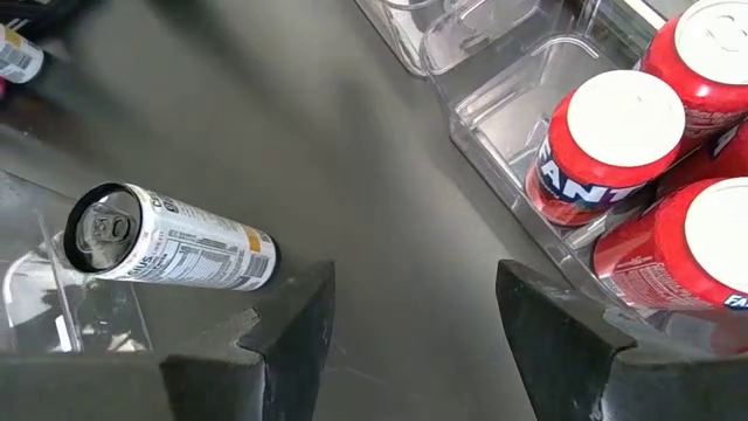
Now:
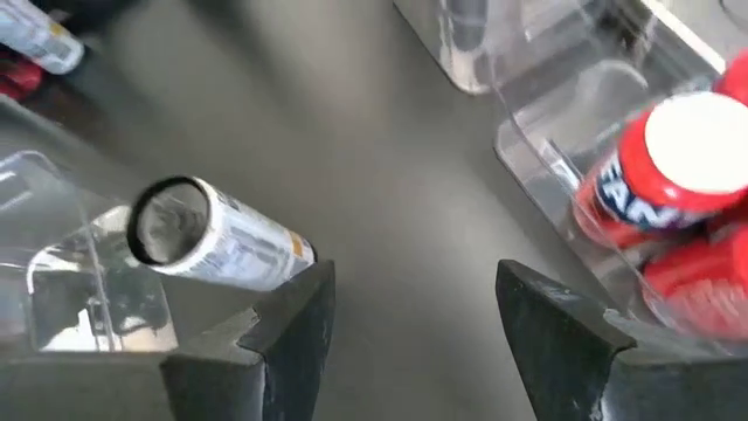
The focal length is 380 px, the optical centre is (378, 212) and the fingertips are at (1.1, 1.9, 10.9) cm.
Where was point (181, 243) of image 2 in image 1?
[119, 249]
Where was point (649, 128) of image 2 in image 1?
[570, 111]
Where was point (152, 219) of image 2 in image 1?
[90, 227]
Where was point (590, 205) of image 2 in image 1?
[536, 186]
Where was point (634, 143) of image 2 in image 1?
[558, 125]
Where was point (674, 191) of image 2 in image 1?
[600, 169]
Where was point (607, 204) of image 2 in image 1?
[547, 184]
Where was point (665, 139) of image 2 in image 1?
[587, 118]
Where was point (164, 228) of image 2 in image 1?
[100, 236]
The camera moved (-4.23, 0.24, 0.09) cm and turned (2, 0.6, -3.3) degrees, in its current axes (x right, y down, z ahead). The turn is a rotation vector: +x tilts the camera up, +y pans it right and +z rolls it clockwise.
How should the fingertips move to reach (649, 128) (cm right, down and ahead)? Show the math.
Same point in image 1: (570, 111)
Lens distortion: small
Corrected for the turn = (570, 111) rotated by (-2, -0.6, 3.3) degrees = (569, 136)
Disparity in x = 569 - 649 = -80 px
Pixels from centre = 569 - 378 = 191 px
Depth = (focal length * move right - pixels from centre * move ahead) / disparity = (380 * (-4.23) - 191 * 0.09) / (-80) = (-1607.4 - 17.19) / (-80) = -1624.59 / (-80) = 20.3 cm
Right of the camera ~ 14.6 cm
Down from the camera ~ -4.6 cm
Offset = (right, down, depth) - fingertips = (14.6, -4.6, 20.3) - (1.1, 1.9, 10.9) = (13.5, -6.5, 9.4) cm
Would closing now pinch that exact spot? no
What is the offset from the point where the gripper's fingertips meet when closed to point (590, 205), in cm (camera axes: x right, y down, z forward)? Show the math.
Same point in image 1: (536, 186)
Lens distortion: small
Corrected for the turn = (536, 186) rotated by (-2, -0.6, 3.3) degrees = (532, 208)
Disparity in x = 532 - 590 = -58 px
Pixels from centre = 532 - 378 = 154 px
Depth = (focal length * move right - pixels from centre * move ahead) / disparity = (380 * (-4.23) - 154 * 0.09) / (-58) = (-1607.4 - 13.86) / (-58) = -1621.26 / (-58) = 28.0 cm
Right of the camera = (x - centre x) * depth / focal length = (590 - 378) * 28.0 / 380 = 15.6 cm
Down from the camera = (y - centre y) * depth / focal length = (205 - 212) * 28.0 / 380 = -0.5 cm
Offset = (right, down, depth) - fingertips = (15.6, -0.5, 28.0) - (1.1, 1.9, 10.9) = (14.5, -2.4, 17.1) cm
Would closing now pinch that exact spot? no
